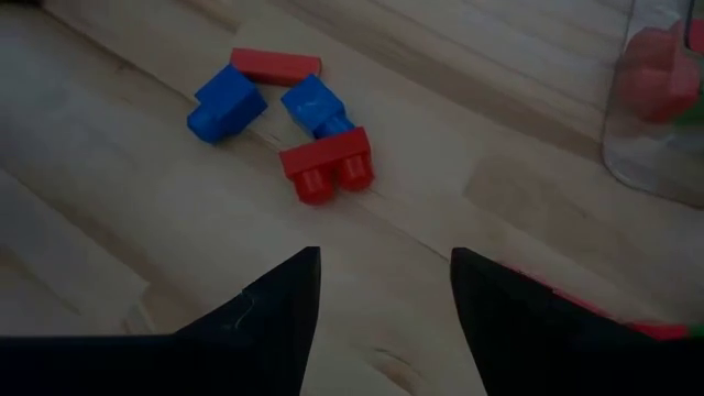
If the gripper moved right, as seen from its wrist camera, would that carry it toward the red block @ (270, 67)?
Answer: no
If the blue brick @ (233, 105) must end up exactly halfway across the photo, which way does it travel, right or left?
Answer: right
